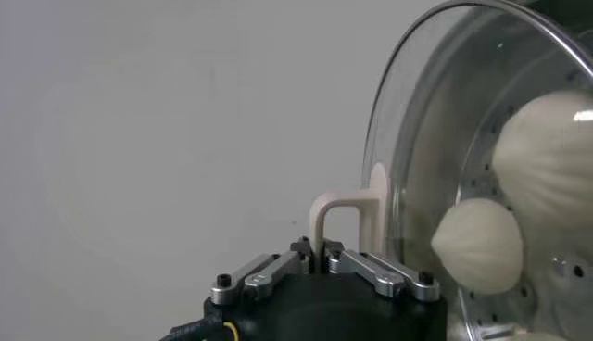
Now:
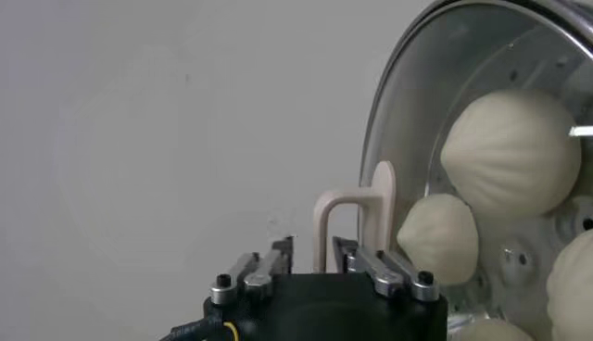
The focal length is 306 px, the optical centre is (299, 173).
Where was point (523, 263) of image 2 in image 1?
[580, 275]
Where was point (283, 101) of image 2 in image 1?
[308, 100]
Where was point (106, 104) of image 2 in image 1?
[131, 101]
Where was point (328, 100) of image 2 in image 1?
[353, 100]
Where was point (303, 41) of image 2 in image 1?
[329, 40]
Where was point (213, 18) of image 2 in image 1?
[239, 17]
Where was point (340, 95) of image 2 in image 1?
[365, 96]
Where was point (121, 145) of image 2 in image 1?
[145, 141]
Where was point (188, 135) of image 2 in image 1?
[211, 133]
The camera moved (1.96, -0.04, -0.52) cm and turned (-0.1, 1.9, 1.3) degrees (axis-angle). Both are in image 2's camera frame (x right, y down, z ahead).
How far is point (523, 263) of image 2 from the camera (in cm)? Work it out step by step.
Same point in image 1: (580, 275)
Lens distortion: small
Without the rotation = (580, 275) rotated by (0.1, -1.9, -1.3) degrees = (564, 265)
Shift in x = 564 - 523 = 41 px
Pixels from centre = 564 - 299 = 265 px
Depth = (focal length · move right - pixels from centre · move ahead) / shift = (306 · 1.96 - 265 · (-0.52)) / 41 = (599.76 - (-137.8)) / 41 = 737.56 / 41 = 18.0 cm
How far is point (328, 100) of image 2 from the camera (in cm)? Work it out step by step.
Same point in image 1: (353, 100)
Lens distortion: small
Without the rotation = (353, 100) rotated by (0.1, -1.9, -1.3) degrees = (341, 99)
Shift in x = 341 - 328 = 13 px
Pixels from centre = 341 - 299 = 42 px
Depth = (focal length · move right - pixels from centre · move ahead) / shift = (306 · 1.96 - 42 · (-0.52)) / 13 = (599.76 - (-21.84)) / 13 = 621.6 / 13 = 47.8 cm
